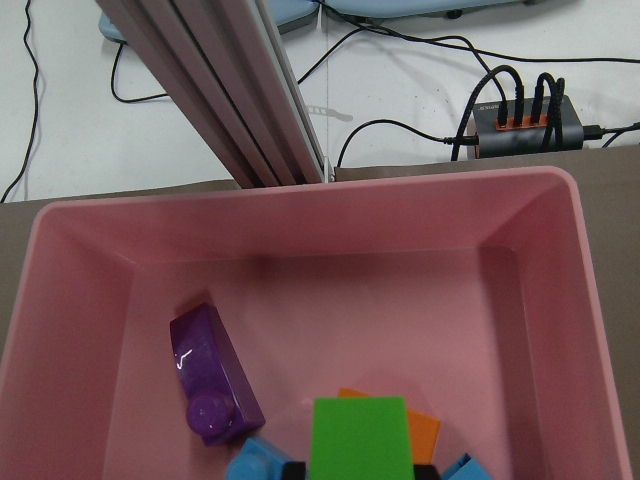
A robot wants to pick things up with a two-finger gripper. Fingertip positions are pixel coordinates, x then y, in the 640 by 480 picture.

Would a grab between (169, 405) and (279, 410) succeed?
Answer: Yes

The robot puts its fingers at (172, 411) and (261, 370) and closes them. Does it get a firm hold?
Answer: Yes

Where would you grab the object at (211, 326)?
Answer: [[173, 390], [241, 350]]

